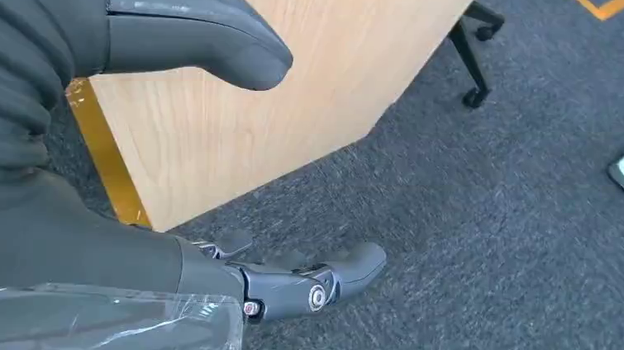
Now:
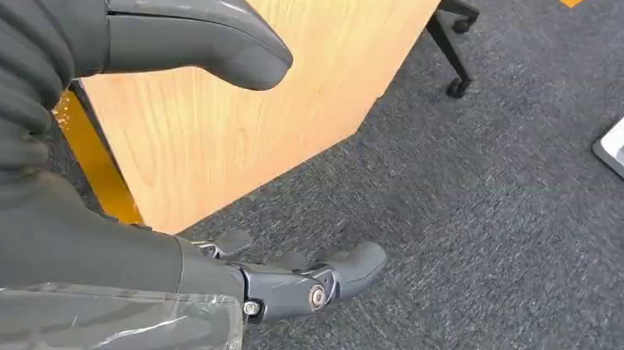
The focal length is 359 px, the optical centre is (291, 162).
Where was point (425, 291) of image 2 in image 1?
[422, 303]
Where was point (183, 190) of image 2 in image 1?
[187, 184]
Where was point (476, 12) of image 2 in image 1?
[501, 20]
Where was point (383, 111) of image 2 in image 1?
[395, 116]
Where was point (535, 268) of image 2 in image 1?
[536, 289]
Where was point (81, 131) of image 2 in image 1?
[91, 114]
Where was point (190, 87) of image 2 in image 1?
[199, 87]
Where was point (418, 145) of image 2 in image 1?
[429, 154]
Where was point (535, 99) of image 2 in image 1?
[554, 115]
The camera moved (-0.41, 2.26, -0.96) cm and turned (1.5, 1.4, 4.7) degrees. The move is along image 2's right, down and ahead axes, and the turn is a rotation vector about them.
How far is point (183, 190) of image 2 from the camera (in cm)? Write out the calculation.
In image 1: (187, 184)
Lens distortion: small
Corrected for the turn = (187, 184) rotated by (-1.5, -1.4, -4.7) degrees = (180, 203)
Parallax in y = 203 − 190 = 13 px
Pixels from centre = 203 − 162 = 41 px
Depth = (focal length × move down − pixels from centre × move ahead) ÷ parallax = (359 × 2.26 − 41 × (-0.96)) ÷ 13 = (811.34 − (-39.36)) ÷ 13 = 850.7 ÷ 13 = 65.4 cm
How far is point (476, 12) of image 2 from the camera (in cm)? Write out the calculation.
In image 1: (501, 20)
Lens distortion: small
Corrected for the turn = (501, 20) rotated by (-1.5, -1.4, -4.7) degrees = (476, 17)
Parallax in y = 17 − 12 = 5 px, too small to triangulate
Depth by eye ≈ 140.1 cm
